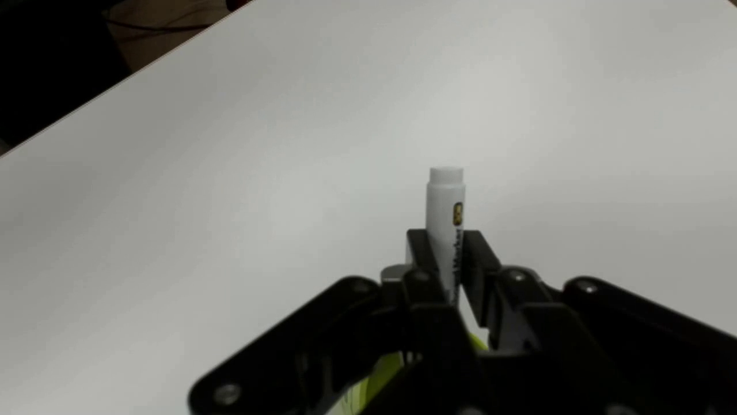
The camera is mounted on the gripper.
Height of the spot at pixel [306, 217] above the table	0.000 metres
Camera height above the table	0.335 metres
